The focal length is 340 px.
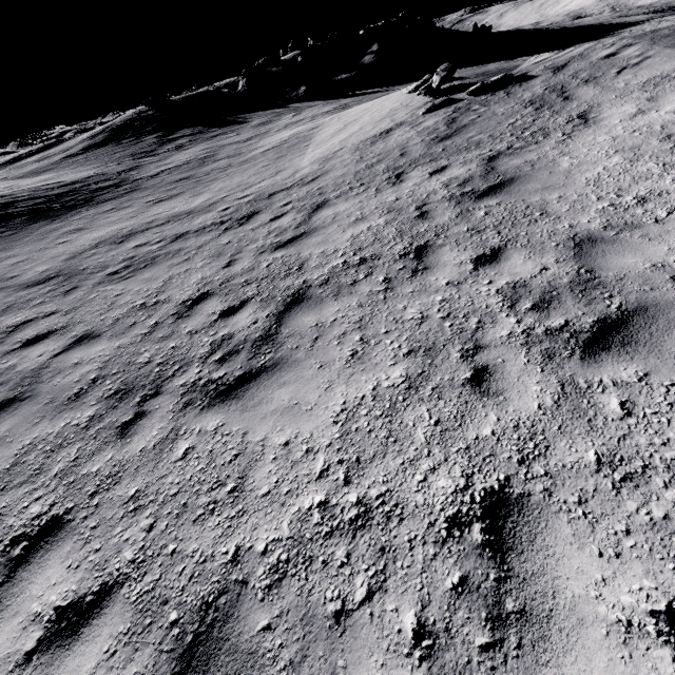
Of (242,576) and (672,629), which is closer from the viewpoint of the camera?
(672,629)

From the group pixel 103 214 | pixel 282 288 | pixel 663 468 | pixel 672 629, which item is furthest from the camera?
pixel 103 214

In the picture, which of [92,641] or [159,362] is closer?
[92,641]

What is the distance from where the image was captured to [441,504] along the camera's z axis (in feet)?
8.39

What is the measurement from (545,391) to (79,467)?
497 centimetres

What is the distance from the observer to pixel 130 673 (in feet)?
7.39

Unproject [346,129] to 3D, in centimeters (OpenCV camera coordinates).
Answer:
(38, -872, 1413)

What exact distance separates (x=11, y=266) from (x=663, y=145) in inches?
626

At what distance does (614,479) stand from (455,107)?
12.0 metres

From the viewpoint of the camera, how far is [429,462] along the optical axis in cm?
283

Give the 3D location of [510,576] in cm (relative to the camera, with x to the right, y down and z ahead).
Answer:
(110, 151, 213)

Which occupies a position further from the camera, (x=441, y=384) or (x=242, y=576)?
(x=441, y=384)

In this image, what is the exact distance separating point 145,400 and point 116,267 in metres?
5.80

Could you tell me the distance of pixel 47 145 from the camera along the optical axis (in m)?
38.4

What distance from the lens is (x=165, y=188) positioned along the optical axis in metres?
14.4

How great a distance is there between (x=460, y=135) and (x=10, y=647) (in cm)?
1178

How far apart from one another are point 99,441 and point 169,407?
0.86 metres

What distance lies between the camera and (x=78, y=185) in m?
17.3

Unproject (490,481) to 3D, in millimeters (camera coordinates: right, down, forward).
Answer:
(1179, 1106, 2594)

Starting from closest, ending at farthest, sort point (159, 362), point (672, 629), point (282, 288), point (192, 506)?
point (672, 629), point (192, 506), point (159, 362), point (282, 288)

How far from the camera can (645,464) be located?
242 centimetres

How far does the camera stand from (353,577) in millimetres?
2344

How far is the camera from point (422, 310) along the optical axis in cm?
442
